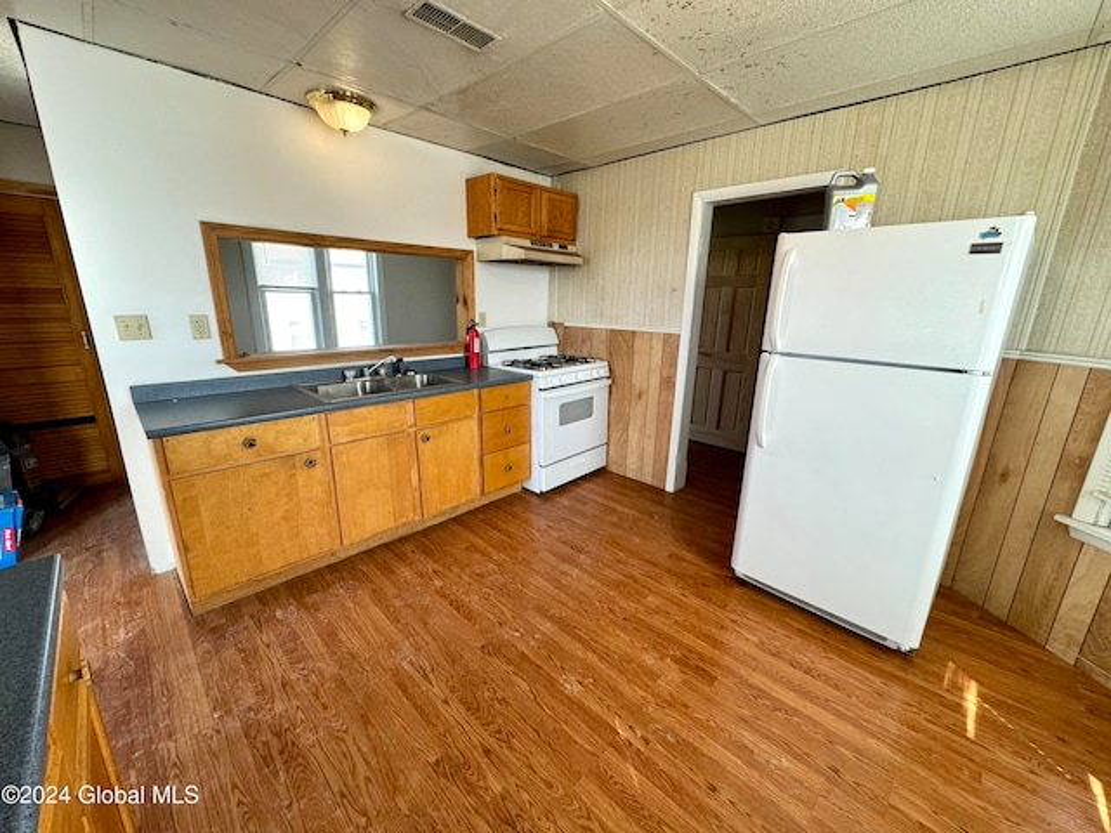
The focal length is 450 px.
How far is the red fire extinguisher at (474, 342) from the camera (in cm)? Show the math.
Opposite edges: (473, 320), (473, 369)
Physical size ≈ 35.9 cm
Size in the image = 369 − 320 = 49 px
Depth = focal length × physical size ÷ size in the image = 450 × 35.9 ÷ 49 = 329.7 cm
